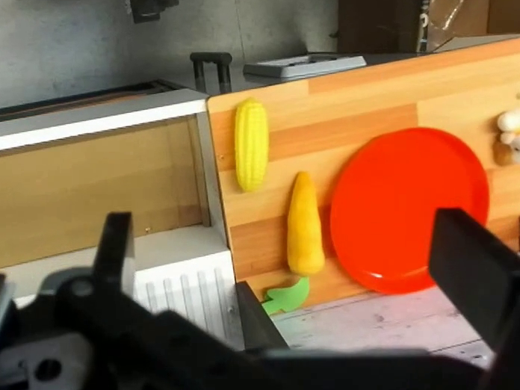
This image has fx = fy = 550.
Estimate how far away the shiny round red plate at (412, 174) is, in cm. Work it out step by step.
True size ≈ 18.3 cm
Edge pixels: (348, 273), (460, 140)
Apparent size = √((460 − 348)² + (273 − 140)²) = 174 px
Distance from the camera = focal length × true size ÷ apparent size = 550 × 18.3 ÷ 174 = 57.8 cm
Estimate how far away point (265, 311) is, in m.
0.592
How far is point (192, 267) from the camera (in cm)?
57.7
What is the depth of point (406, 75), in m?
0.569
